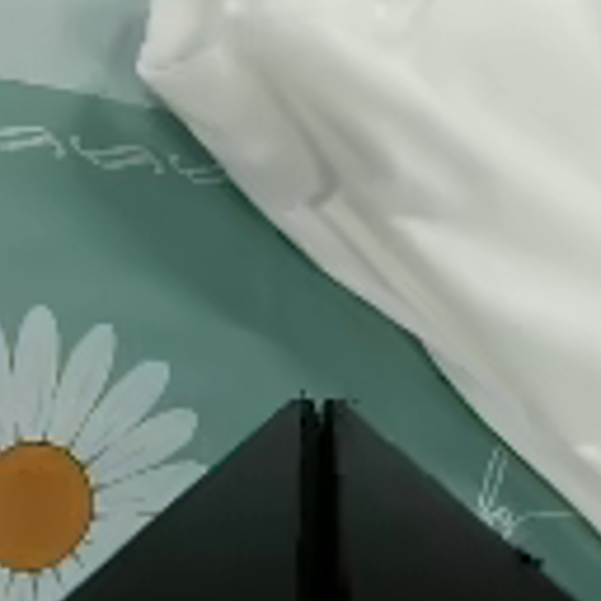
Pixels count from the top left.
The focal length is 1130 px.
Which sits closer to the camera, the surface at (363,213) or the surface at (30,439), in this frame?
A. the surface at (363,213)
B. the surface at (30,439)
B
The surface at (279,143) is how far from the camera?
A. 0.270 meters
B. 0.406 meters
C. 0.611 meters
B
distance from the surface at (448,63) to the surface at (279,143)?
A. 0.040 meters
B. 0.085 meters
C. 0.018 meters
B
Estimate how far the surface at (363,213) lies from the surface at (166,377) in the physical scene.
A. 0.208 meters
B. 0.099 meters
B
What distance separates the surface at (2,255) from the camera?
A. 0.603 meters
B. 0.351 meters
B
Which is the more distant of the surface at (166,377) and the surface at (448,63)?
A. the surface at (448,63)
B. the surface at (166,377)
A
